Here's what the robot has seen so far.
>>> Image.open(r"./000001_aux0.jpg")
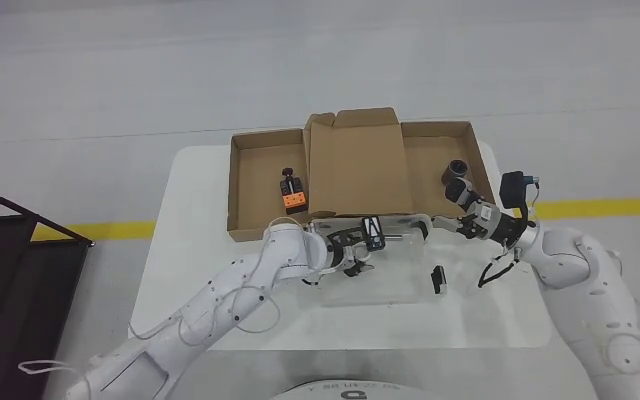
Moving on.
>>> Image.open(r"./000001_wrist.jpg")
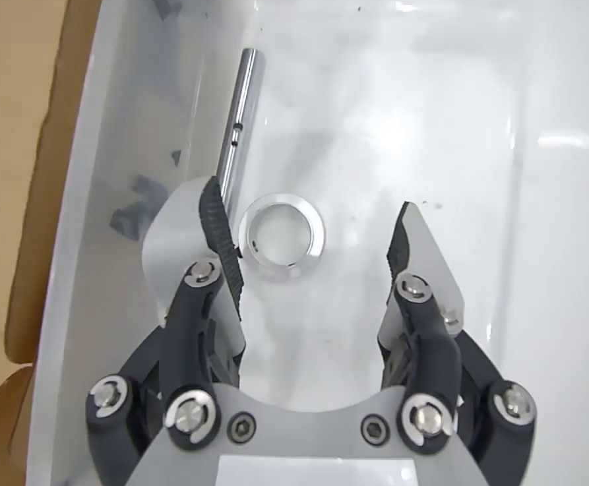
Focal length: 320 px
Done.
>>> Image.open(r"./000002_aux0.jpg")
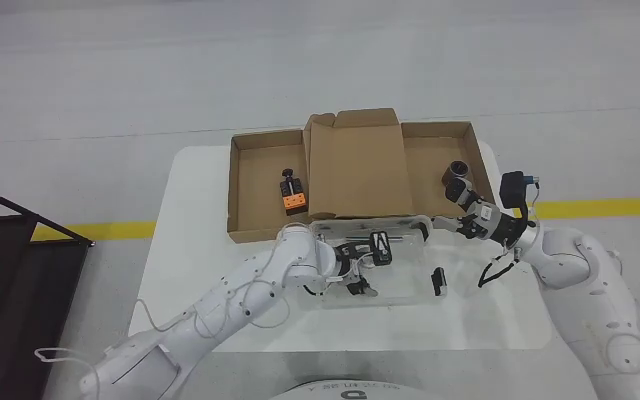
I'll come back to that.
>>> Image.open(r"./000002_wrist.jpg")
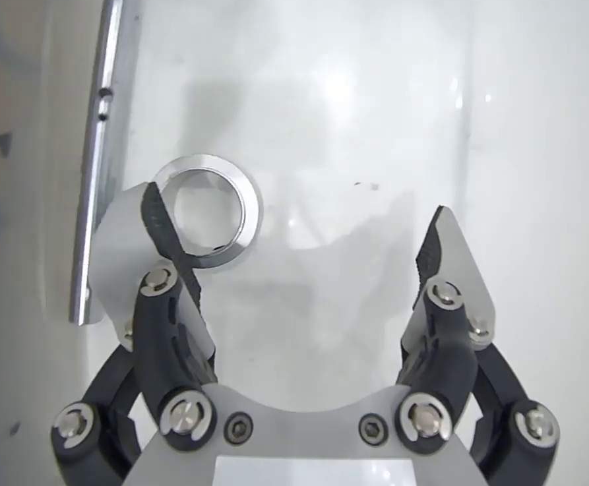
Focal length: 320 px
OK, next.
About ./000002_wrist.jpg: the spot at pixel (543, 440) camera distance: 6.7 centimeters
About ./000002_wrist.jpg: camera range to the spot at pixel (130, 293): 9.1 centimeters
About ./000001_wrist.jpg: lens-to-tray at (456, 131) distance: 17.4 centimeters
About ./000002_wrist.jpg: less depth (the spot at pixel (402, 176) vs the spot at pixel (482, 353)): the spot at pixel (482, 353)
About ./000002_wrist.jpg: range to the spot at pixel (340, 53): 13.5 centimeters
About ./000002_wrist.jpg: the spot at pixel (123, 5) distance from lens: 13.0 centimeters
